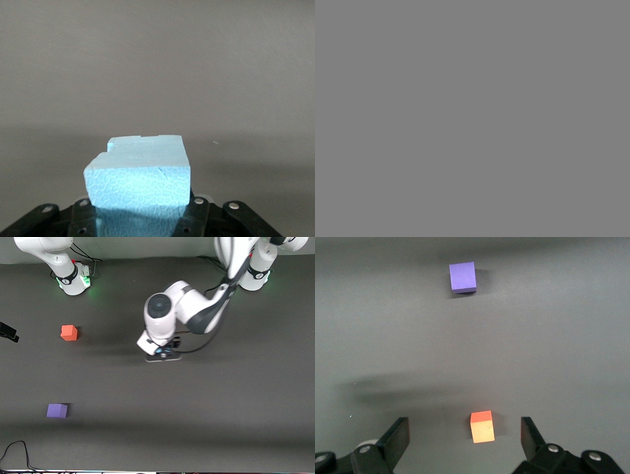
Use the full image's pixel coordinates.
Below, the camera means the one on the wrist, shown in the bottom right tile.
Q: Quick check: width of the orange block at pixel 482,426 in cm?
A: Around 6.5cm.
